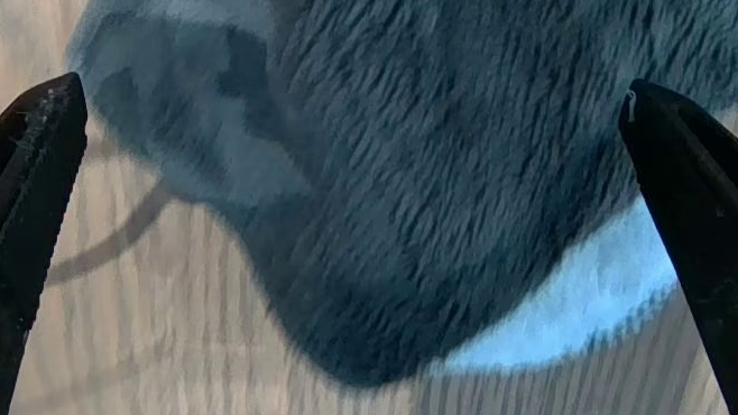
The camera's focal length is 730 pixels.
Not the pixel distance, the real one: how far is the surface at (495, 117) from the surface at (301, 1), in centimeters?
3.8 cm.
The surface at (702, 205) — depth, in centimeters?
10.0 cm.
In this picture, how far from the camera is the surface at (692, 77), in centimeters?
12.9 cm.
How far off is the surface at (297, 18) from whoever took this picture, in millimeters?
119 mm.
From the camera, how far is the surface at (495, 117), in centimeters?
12.5 cm.
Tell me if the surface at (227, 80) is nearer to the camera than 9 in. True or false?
True.
